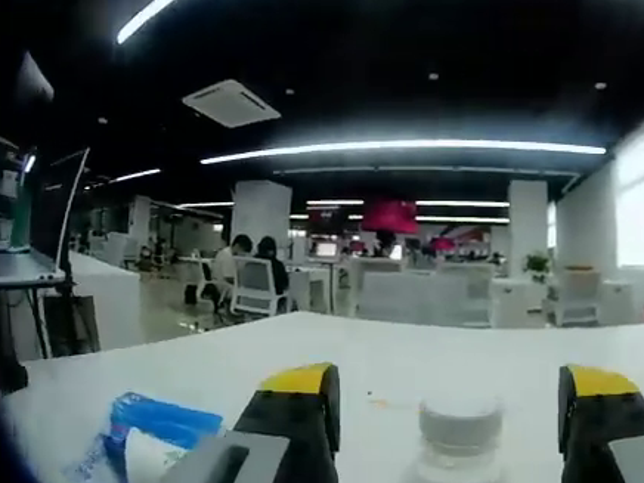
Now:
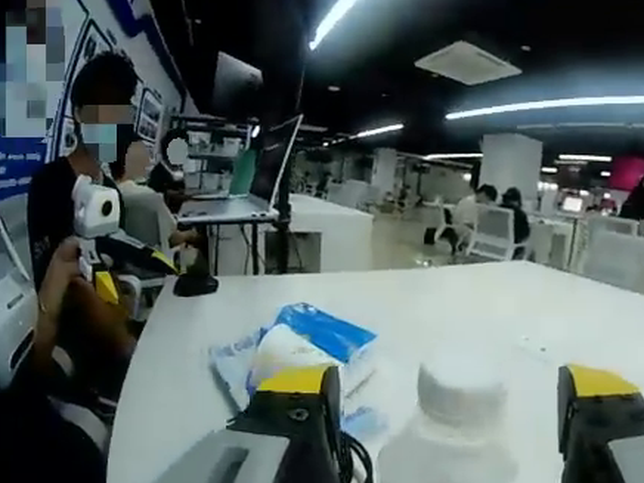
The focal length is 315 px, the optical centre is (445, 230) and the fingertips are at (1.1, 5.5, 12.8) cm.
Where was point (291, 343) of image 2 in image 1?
[158, 449]
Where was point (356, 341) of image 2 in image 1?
[208, 429]
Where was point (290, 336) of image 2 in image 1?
[152, 441]
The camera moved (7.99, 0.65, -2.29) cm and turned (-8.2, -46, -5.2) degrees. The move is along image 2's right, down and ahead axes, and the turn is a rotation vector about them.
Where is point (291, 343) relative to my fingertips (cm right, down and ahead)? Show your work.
Match in image 1: (158, 449)
Lens distortion: too large to triangulate
Estimated depth ≈ 26.0 cm
Right of the camera ≈ -14.7 cm
Down from the camera ≈ 10.8 cm
From the fingertips = (right, down, depth) - fingertips = (-14.7, 10.8, 26.0) - (1.1, 5.5, 12.8) = (-15.8, 5.3, 13.2) cm
If I closed now, would that point be between the fingertips? no
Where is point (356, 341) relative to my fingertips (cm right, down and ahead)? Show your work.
Match in image 1: (208, 429)
Lens distortion: too large to triangulate
Estimated depth ≈ 33.9 cm
Right of the camera ≈ -10.3 cm
Down from the camera ≈ 13.0 cm
From the fingertips = (right, down, depth) - fingertips = (-10.3, 13.0, 33.9) - (1.1, 5.5, 12.8) = (-11.4, 7.5, 21.1) cm
If I closed now, would that point be between the fingertips? no
